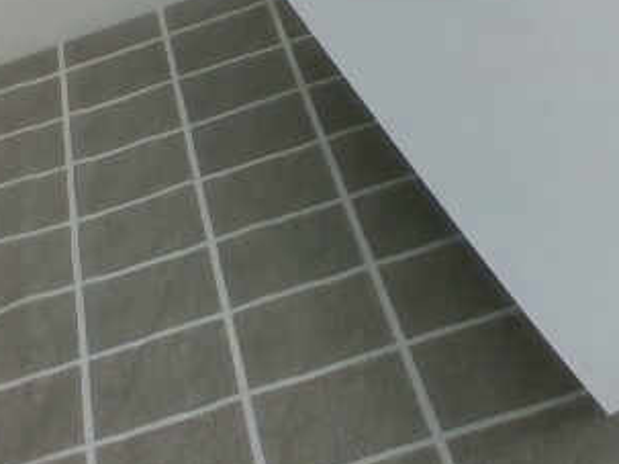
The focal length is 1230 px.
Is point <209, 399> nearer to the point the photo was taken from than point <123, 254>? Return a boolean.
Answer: true
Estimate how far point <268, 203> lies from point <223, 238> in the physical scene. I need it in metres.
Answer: 0.023 meters
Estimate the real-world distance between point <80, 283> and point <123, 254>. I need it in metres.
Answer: 0.019 meters
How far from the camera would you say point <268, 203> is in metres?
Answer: 0.460 meters
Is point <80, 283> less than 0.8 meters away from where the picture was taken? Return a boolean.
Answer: true
